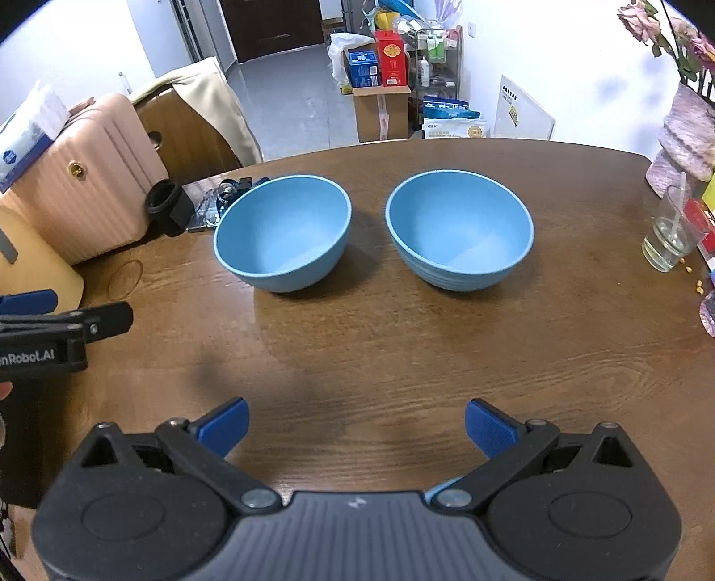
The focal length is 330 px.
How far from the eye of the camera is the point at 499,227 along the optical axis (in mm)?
339

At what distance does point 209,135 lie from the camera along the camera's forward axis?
54.5cm

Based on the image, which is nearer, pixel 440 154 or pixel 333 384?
pixel 333 384

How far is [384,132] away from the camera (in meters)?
1.714

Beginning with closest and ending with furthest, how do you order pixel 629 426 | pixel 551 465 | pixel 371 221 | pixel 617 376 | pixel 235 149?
pixel 551 465 < pixel 629 426 < pixel 617 376 < pixel 371 221 < pixel 235 149

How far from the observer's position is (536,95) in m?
0.865

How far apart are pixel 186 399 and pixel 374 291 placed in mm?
236

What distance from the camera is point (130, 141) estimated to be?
0.352m

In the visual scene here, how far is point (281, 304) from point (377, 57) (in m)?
1.733

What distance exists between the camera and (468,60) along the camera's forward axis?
1277 millimetres

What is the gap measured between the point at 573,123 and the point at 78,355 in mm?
1183

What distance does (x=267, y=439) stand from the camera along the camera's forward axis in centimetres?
29.1

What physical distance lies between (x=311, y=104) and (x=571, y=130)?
81.80 inches

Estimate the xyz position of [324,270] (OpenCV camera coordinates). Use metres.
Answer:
(-0.034, -0.050, 0.318)

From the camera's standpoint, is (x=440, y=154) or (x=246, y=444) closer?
(x=246, y=444)

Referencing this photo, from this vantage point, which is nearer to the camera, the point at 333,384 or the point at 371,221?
the point at 333,384

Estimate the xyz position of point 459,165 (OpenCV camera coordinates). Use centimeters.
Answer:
(15.3, -24.1, 45.3)

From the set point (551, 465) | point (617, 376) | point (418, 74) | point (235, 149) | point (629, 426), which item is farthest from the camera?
point (418, 74)

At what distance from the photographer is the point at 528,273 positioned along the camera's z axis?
34.7 centimetres

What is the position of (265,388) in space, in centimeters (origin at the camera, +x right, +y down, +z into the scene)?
(-9.3, 6.6, 31.5)

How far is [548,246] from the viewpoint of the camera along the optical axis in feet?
1.194

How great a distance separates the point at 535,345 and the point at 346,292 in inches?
8.21

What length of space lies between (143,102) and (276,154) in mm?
1490
